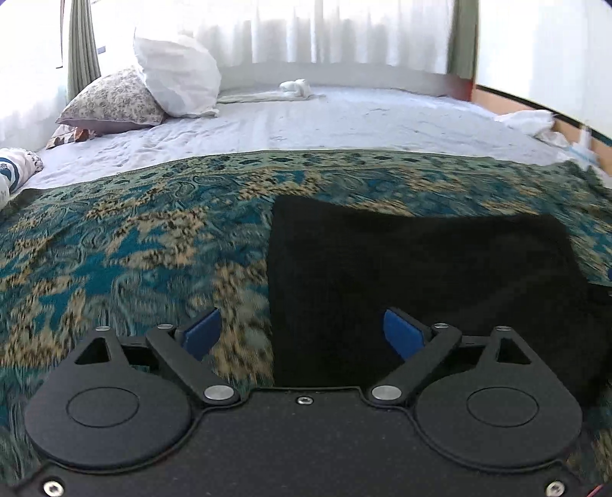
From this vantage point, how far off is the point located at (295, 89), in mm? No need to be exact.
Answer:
That's 987 mm.
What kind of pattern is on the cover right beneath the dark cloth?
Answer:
An ornate, leafy swirling pattern.
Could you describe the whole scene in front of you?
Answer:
My two gripper fingers, with blue pads, are open in front of a black piece of fabric lying on a blue-green and tan patterned cover. Beyond it is a pale sheeted surface with pillows at the left and some white cloth items. Bright windows with sheer white curtains and greenish drapes are at the back.
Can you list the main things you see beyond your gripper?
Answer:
Dark garment or cloth, patterned cover, pale sheet, pillows, curtains.
